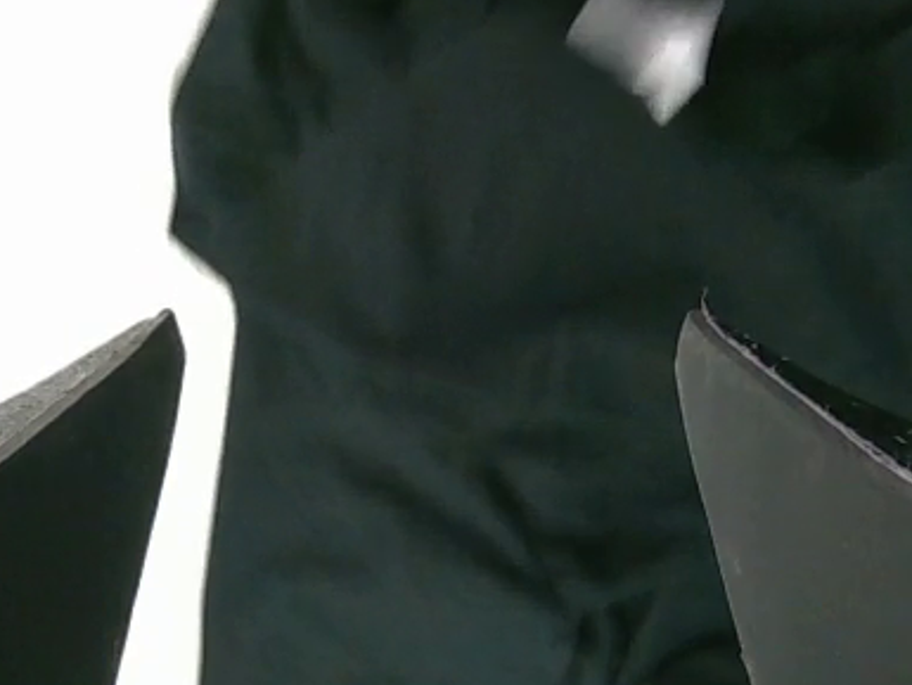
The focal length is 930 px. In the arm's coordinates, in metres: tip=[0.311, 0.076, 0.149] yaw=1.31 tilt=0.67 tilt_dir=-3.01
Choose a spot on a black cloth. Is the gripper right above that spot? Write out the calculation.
Black cloth: pixel (467, 423)
Spot straight below the gripper: (561, 171)
Offset right in the picture ≈ -0.028 m
Offset up in the picture ≈ -0.087 m
Picture right, in the arm's axes = (cos(yaw), sin(yaw)) = (cos(1.31), sin(1.31)) = (0.258, 0.966)
Picture up, in the arm's axes = (-sin(yaw), cos(yaw)) = (-0.966, 0.258)
Move = offset right × picture right + offset up × picture up = -0.028 × (0.258, 0.966) + (-0.087) × (-0.966, 0.258) = (0.077, -0.049) m
New position = tip + move = (0.311, 0.076) + (0.077, -0.049) = (0.388, 0.027) m
Length of the move = √(0.077² + (-0.049)²) = 0.091 m
Lined up (within 0.02 m)? 0.091 ≥ 0.02, so no
